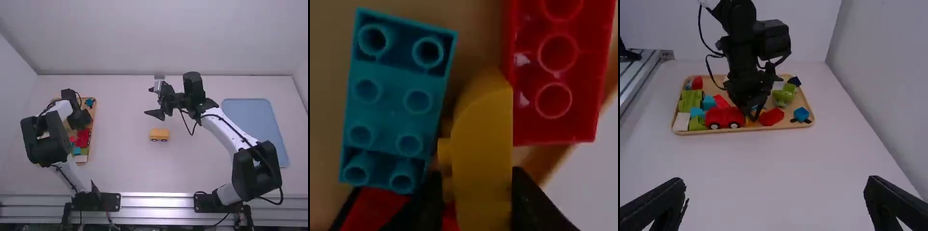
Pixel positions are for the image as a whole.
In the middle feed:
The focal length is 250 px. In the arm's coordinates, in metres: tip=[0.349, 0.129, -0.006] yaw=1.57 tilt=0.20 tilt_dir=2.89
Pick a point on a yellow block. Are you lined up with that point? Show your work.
Yellow block: at (484, 152)
Spot straight below the gripper: (478, 181)
Error right in the picture ~ 0.001 m
Error up in the picture ~ 0.019 m
Picture right, in the arm's axes = (cos(yaw), sin(yaw)) = (cos(1.57), sin(1.57)) = (0.001, 1.000)
Picture up, in the arm's axes = (-sin(yaw), cos(yaw)) = (-1.000, 0.001)
Move = error right * picture right + error up * picture up = 0.001 * (0.001, 1.000) + 0.019 * (-1.000, 0.001) = (-0.019, 0.001) m
Target = tip + move = (0.349, 0.129) + (-0.019, 0.001) = (0.330, 0.130) m
Length of the move = sqrt((-0.019)**2 + 0.001**2) = 0.019 m
Lined up (within 0.02 m)? 0.019 < 0.02, so yes
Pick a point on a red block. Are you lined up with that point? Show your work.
Red block: at (560, 46)
Spot straight below the gripper: (478, 181)
Error right in the picture ~ 0.027 m
Error up in the picture ~ 0.051 m
Picture right, in the arm's axes = (cos(yaw), sin(yaw)) = (cos(1.57), sin(1.57)) = (0.001, 1.000)
Picture up, in the arm's axes = (-sin(yaw), cos(yaw)) = (-1.000, 0.001)
Move = error right * picture right + error up * picture up = 0.027 * (0.001, 1.000) + 0.051 * (-1.000, 0.001) = (-0.051, 0.027) m
Target = tip + move = (0.349, 0.129) + (-0.051, 0.027) = (0.298, 0.156) m
Length of the move = sqrt((-0.051)**2 + 0.027**2) = 0.058 m
Lined up (within 0.02 m)? 0.058 >= 0.02, so no
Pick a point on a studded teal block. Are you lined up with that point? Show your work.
Studded teal block: at (396, 96)
Spot straight below the gripper: (478, 181)
Error right in the picture ~ -0.027 m
Error up in the picture ~ 0.035 m
Picture right, in the arm's axes = (cos(yaw), sin(yaw)) = (cos(1.57), sin(1.57)) = (0.001, 1.000)
Picture up, in the arm's axes = (-sin(yaw), cos(yaw)) = (-1.000, 0.001)
Move = error right * picture right + error up * picture up = -0.027 * (0.001, 1.000) + 0.035 * (-1.000, 0.001) = (-0.035, -0.027) m
Target = tip + move = (0.349, 0.129) + (-0.035, -0.027) = (0.314, 0.102) m
Length of the move = sqrt((-0.035)**2 + (-0.027)**2) = 0.044 m
Lined up (within 0.02 m)? 0.044 >= 0.02, so no
